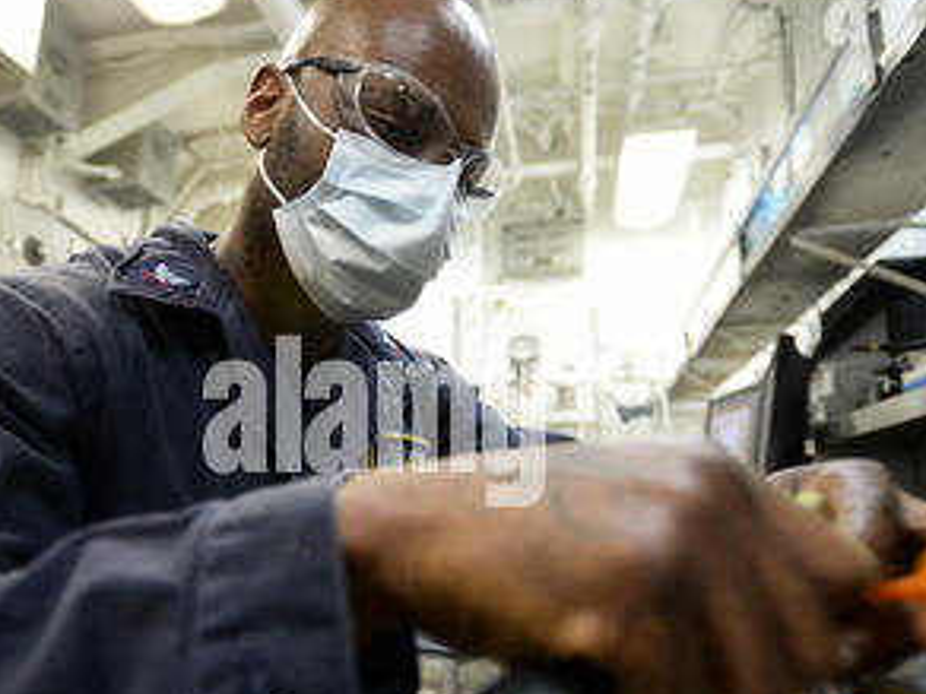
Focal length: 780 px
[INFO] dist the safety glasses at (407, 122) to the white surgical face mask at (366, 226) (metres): 0.082
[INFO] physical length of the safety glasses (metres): 0.156
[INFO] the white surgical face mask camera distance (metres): 0.496
